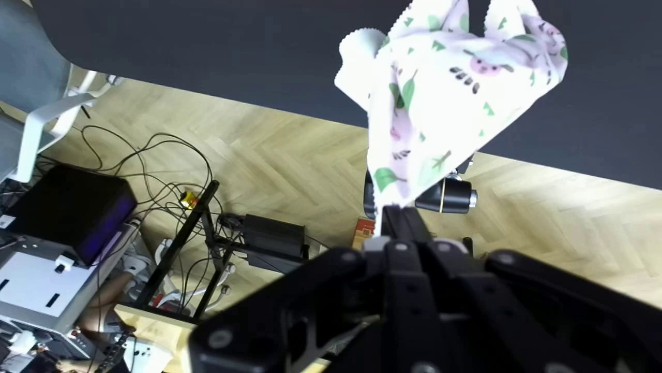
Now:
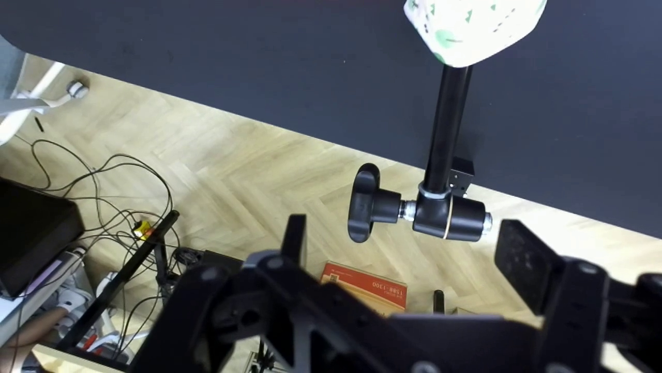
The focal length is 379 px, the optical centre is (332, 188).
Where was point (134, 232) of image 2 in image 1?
[181, 202]
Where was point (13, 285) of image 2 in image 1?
[85, 255]
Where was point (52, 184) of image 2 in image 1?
[104, 165]
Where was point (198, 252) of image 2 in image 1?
[239, 216]
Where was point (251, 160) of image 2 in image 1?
[279, 129]
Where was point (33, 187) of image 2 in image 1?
[88, 168]
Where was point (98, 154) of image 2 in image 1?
[140, 134]
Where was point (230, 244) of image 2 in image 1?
[268, 207]
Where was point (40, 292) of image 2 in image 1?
[108, 260]
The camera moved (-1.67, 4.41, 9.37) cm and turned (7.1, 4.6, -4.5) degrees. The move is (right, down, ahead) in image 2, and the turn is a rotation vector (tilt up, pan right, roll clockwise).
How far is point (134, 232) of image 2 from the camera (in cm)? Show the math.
Match in image 1: (181, 202)
Lens distortion: small
Corrected for the turn = (181, 202) rotated by (-7.1, -4.6, 4.5) degrees = (140, 237)
Disparity in x = 140 - 134 = 6 px, too small to triangulate
Estimated depth ≈ 205.8 cm
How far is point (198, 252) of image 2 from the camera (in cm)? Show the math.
Match in image 1: (239, 216)
Lens distortion: small
Corrected for the turn = (239, 216) rotated by (-7.1, -4.6, 4.5) degrees = (200, 256)
Disparity in y = 256 - 252 = 4 px, too small to triangulate
Estimated depth ≈ 214.7 cm
